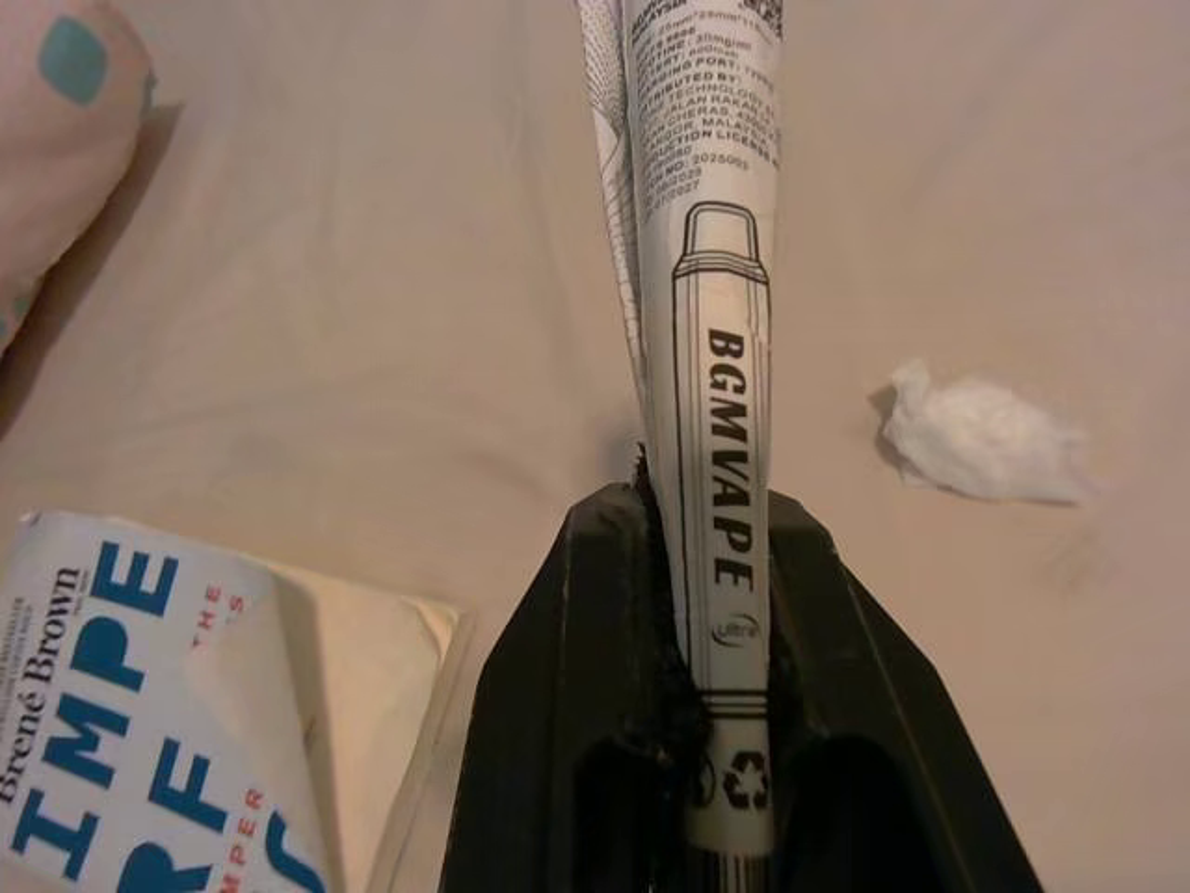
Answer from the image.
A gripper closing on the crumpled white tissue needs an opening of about 4.2 cm.
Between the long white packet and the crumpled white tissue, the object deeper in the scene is the crumpled white tissue.
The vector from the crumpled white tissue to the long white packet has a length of 22.6 cm.
